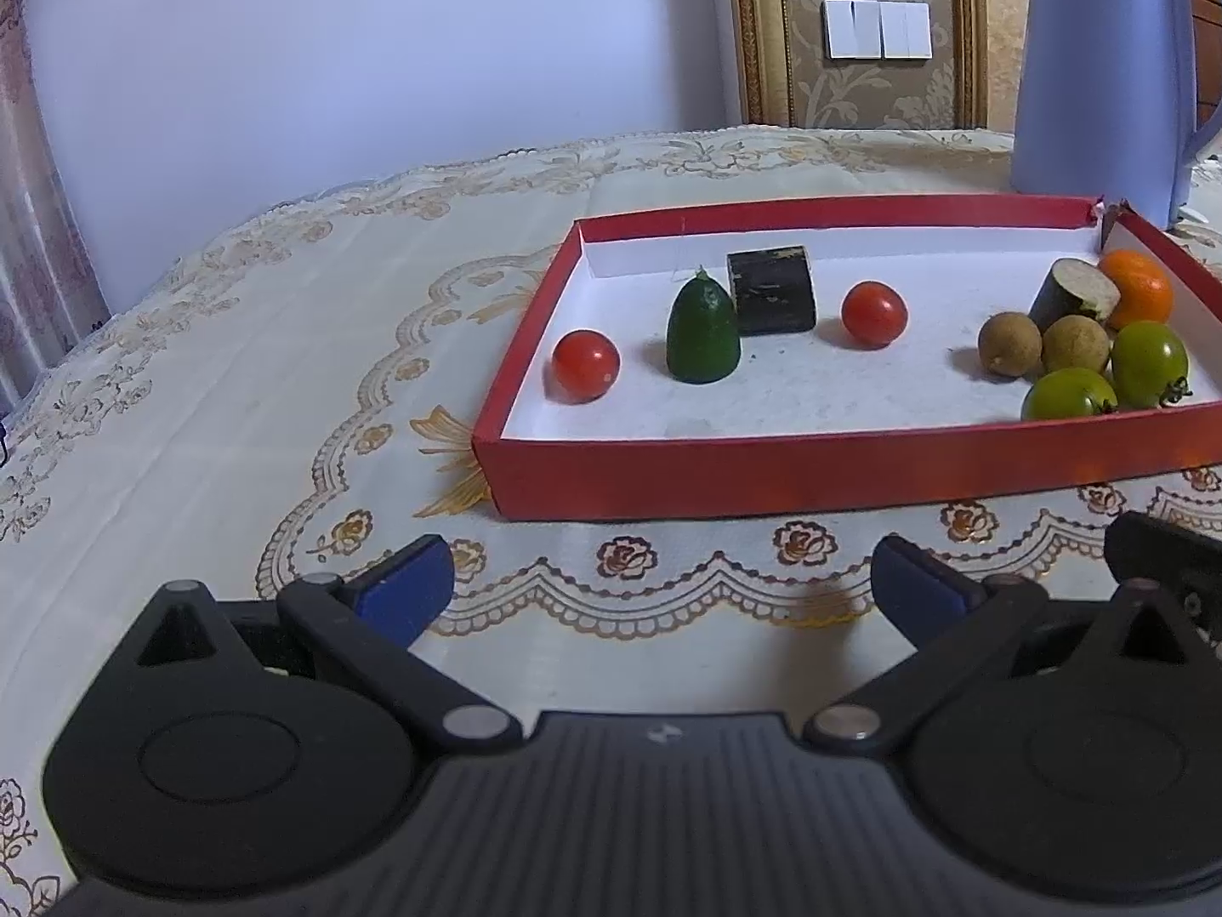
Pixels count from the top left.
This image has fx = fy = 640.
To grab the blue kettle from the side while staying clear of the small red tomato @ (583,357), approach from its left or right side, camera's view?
Right.
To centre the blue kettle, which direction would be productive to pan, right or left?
Right.
